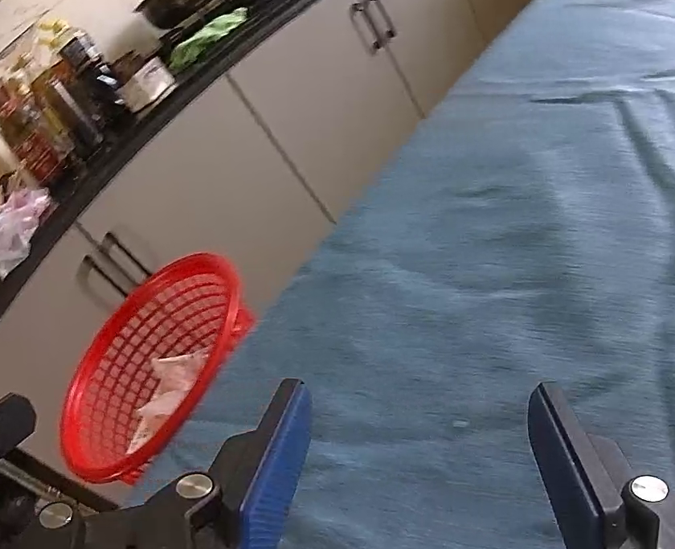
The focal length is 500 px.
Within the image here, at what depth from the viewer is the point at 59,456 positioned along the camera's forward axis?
77.8 cm

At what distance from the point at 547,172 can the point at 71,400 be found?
41.1 cm

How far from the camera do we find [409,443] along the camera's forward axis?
0.196 meters

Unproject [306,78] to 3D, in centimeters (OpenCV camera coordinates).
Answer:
(-7.5, -40.9, 98.1)

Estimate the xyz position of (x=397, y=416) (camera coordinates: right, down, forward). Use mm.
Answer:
(25, 62, 208)

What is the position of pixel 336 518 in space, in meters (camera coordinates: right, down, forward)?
(-0.004, 0.102, 0.189)

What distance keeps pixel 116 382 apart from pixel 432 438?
343 mm

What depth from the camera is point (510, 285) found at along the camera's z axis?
22.1 cm

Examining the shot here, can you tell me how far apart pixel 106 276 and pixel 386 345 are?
0.705m

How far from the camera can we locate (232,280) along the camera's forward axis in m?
0.350

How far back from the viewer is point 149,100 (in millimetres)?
824

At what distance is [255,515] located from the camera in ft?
0.255

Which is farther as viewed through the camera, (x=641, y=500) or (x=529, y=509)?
(x=529, y=509)

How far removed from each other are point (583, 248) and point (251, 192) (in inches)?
32.20

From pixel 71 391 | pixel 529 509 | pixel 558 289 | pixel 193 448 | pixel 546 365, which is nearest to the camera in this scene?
pixel 529 509

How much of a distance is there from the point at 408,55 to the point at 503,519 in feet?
3.887

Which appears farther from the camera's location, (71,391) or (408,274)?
(71,391)

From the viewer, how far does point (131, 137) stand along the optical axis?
77.7 centimetres

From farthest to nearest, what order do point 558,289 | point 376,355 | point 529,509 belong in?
1. point 376,355
2. point 558,289
3. point 529,509

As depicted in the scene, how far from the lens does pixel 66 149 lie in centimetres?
83.2

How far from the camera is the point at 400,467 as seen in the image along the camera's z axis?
0.190 m

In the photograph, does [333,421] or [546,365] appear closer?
[546,365]

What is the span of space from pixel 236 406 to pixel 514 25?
1.358 ft
